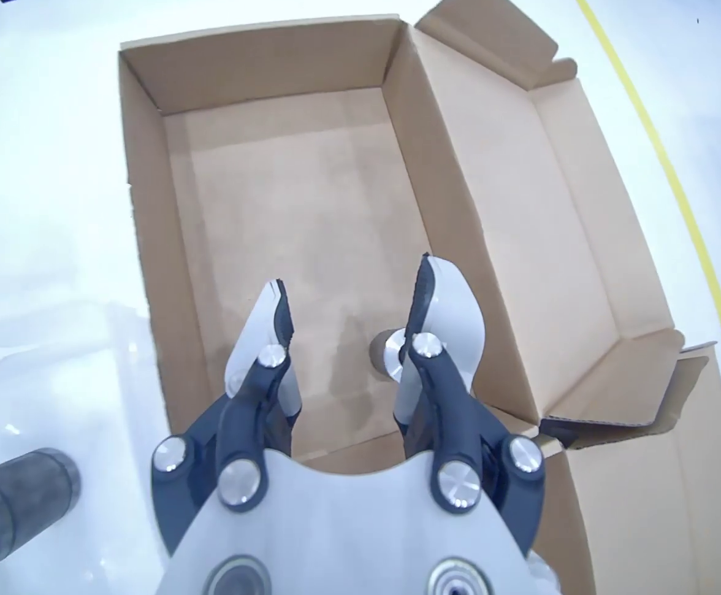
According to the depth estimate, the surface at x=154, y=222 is 18.9 cm from the camera.
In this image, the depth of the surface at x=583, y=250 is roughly 29.4 cm.
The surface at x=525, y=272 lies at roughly 21.3 cm from the camera.
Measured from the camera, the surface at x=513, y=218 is 22.1 cm away.
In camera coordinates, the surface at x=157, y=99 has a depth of 22.0 cm.
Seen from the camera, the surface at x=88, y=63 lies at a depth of 23.5 cm.
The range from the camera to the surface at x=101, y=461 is 20.7 cm.
